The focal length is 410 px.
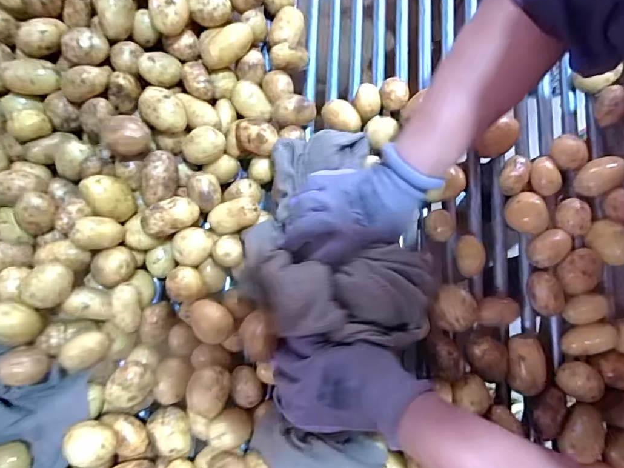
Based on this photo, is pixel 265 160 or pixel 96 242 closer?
pixel 96 242

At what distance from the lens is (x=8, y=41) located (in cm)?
45.0

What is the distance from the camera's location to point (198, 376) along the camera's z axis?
403 millimetres

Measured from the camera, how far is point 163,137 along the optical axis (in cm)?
44.5

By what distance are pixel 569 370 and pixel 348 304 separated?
22.6cm

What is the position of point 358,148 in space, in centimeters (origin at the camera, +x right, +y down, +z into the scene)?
(4.9, -8.9, 43.0)

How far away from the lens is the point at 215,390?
40.4 cm

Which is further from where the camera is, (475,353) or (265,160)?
(265,160)

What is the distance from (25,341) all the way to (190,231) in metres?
0.178

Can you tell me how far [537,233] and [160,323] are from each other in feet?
1.330

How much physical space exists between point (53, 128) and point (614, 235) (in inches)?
23.56

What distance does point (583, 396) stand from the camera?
38.2cm

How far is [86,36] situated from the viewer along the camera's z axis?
1.413 feet

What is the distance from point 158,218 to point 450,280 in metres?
0.304

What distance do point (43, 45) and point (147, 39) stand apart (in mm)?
100

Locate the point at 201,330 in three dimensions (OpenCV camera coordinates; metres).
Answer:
(-0.106, 0.092, 0.397)

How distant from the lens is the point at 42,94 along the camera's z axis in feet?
1.472

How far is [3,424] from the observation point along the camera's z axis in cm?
37.7

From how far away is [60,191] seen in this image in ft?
1.458

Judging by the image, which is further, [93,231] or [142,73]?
[142,73]

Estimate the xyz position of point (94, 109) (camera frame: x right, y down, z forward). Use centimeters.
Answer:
(-22.5, -12.8, 43.6)
